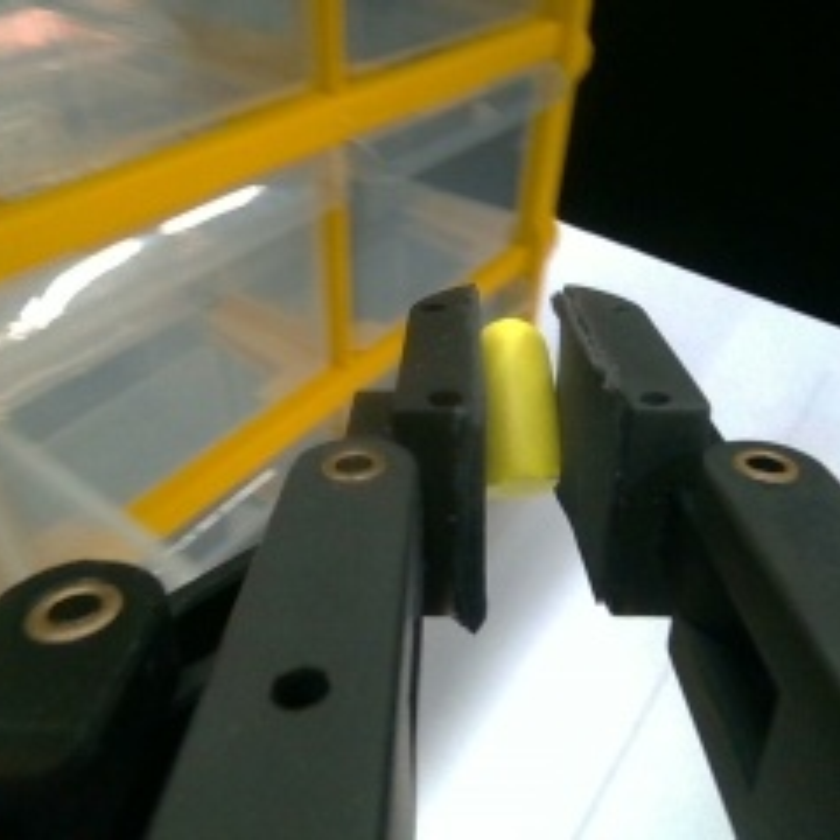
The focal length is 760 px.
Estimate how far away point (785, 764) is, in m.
0.062
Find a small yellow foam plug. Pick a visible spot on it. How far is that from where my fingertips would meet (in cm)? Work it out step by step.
Where the fingertips would meet: pixel (499, 387), depth ≈ 10.8 cm
Small yellow foam plug: pixel (512, 348), depth ≈ 10.7 cm
Forward = object depth - fingertip depth = 10.7 - 10.8 = -0.1 cm
Right of the fingertips ≈ 0.2 cm
Down from the fingertips ≈ -0.6 cm
Total distance = sqrt(forward^2 + right^2 + down^2) = sqrt((-0.1)^2 + 0.2^2 + (-0.6)^2) = 0.6 cm
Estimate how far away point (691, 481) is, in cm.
8.6
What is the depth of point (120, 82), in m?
0.164
